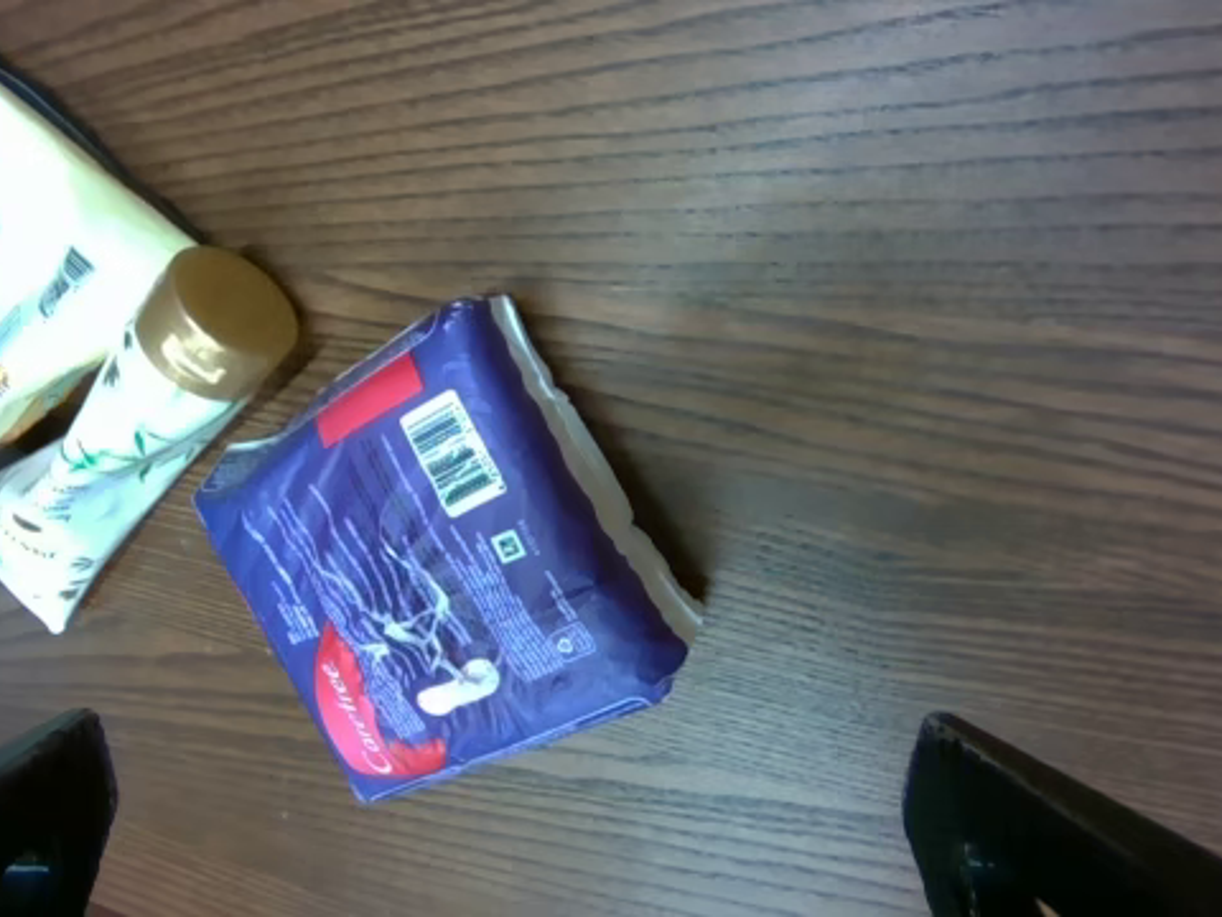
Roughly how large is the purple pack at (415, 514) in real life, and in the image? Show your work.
True span: about 12.5 cm
Endpoints: (335, 381), (550, 739)
Span in pixels = sqrt((550 - 335)^2 + (739 - 381)^2) = 418 px
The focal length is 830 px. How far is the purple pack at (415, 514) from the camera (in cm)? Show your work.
Distance = focal length * true span / span in pixels = 830 * 12.5 / 418 = 24.8 cm
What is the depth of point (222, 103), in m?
0.29
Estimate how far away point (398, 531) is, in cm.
23.9
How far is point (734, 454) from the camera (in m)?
0.26
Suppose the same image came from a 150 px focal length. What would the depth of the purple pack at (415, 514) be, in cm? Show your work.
Distance = focal length * true span / span in pixels = 150 * 12.5 / 418 = 4.5 cm
